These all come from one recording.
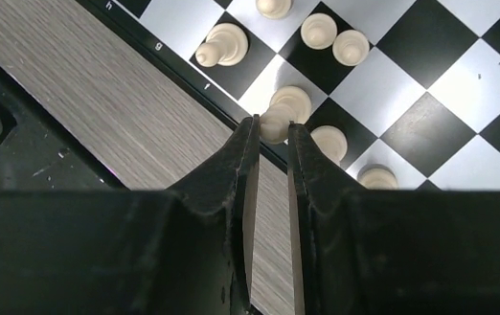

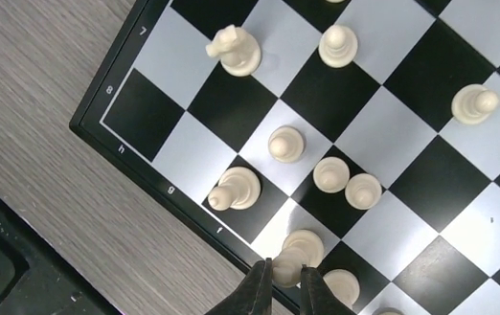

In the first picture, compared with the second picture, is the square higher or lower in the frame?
higher
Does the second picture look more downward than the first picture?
no
